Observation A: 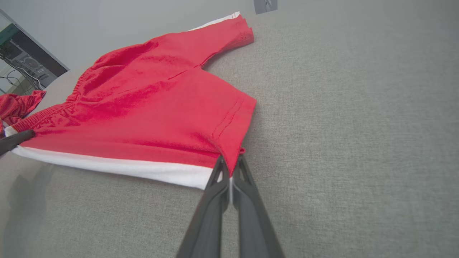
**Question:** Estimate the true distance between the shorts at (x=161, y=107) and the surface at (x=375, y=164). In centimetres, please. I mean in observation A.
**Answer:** roughly 21.2 centimeters

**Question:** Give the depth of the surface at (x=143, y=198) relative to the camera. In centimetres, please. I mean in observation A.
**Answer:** Maybe 17.5 centimeters.

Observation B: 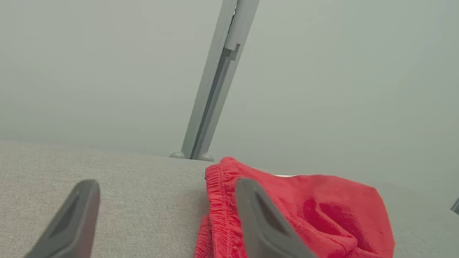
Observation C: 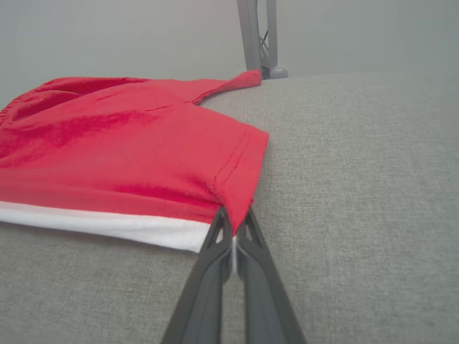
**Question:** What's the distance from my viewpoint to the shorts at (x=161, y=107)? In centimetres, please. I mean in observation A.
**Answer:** That's 20.9 centimeters.

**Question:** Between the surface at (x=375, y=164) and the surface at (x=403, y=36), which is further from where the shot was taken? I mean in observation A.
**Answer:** I think the surface at (x=403, y=36).

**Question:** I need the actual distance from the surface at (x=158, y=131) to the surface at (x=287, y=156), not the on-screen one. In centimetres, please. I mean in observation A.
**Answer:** That's roughly 12.9 centimeters.

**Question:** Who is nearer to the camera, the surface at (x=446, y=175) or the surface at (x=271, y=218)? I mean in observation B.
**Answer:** Should be the surface at (x=271, y=218).

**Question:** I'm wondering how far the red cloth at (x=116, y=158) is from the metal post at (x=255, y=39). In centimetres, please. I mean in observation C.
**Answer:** I get 41.7 centimeters.

